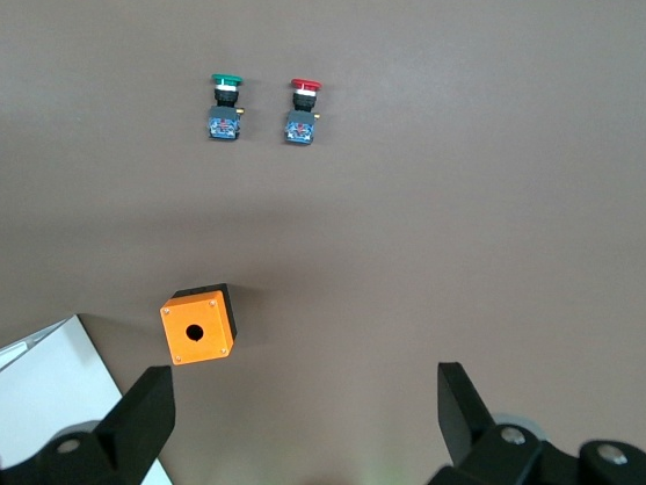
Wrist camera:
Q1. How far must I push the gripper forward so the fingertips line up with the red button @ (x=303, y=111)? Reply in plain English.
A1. 416 millimetres or so.

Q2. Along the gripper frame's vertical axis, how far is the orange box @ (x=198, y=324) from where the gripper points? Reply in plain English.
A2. In gripper coordinates, the vertical correction needed to align with the orange box @ (x=198, y=324) is 132 millimetres down.

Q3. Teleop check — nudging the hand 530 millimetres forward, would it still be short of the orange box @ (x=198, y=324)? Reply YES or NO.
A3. NO

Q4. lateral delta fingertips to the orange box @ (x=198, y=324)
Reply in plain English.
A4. Just about 158 millimetres left.

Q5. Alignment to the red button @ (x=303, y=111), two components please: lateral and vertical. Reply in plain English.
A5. Move the gripper 25 millimetres left and 133 millimetres up.

